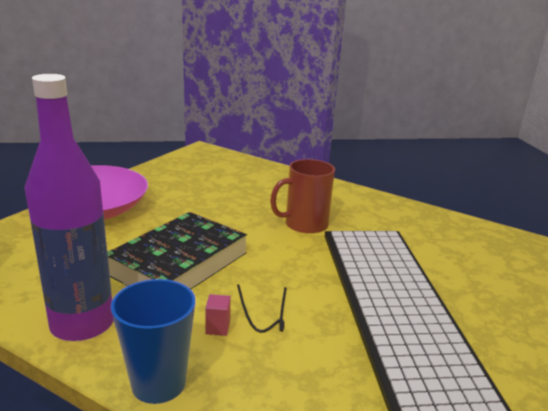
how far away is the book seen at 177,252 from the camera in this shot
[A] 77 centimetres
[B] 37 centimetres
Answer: A
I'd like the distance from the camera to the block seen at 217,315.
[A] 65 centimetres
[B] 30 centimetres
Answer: A
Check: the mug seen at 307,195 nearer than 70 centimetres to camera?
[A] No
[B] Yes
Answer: A
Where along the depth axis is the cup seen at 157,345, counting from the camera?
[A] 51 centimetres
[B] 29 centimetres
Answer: A
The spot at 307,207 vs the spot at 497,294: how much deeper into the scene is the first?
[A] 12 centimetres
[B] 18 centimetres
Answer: A
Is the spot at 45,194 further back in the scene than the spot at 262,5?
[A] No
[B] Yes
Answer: A
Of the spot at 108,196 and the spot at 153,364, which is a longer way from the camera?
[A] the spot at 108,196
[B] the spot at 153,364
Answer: A
